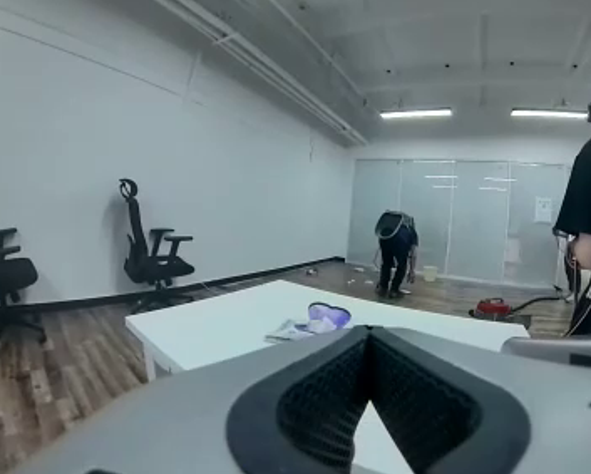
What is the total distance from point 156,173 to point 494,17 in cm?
422.4

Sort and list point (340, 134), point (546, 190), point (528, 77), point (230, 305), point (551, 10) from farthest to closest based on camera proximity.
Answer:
point (340, 134) → point (546, 190) → point (528, 77) → point (551, 10) → point (230, 305)

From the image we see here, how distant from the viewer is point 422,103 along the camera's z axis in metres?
4.09

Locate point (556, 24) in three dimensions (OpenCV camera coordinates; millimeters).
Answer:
(2956, -2563, 1314)

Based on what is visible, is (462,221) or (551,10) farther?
(462,221)

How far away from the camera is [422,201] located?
14.014 ft

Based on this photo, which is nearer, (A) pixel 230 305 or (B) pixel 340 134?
(A) pixel 230 305

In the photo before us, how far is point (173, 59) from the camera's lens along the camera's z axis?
2.25m

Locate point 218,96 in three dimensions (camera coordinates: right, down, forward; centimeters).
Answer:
(-97.1, -160.5, 275.5)

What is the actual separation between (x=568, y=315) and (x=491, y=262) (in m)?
1.74

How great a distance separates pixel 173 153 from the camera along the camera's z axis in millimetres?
2505

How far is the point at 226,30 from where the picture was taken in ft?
6.73

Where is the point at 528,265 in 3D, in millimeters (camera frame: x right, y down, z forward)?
(3831, 609, 3112)

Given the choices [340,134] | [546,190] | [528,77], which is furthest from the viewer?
[340,134]

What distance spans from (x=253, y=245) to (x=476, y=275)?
12.232 ft

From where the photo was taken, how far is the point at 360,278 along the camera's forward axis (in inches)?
153.85

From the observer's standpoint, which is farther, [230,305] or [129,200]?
[129,200]

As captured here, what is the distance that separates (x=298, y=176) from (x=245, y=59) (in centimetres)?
197.1

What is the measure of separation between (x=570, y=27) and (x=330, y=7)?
3145 millimetres

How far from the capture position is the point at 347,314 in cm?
60.3

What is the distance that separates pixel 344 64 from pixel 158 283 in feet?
13.47

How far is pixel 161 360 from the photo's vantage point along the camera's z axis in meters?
0.50

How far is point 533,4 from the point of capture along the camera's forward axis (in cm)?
124.5
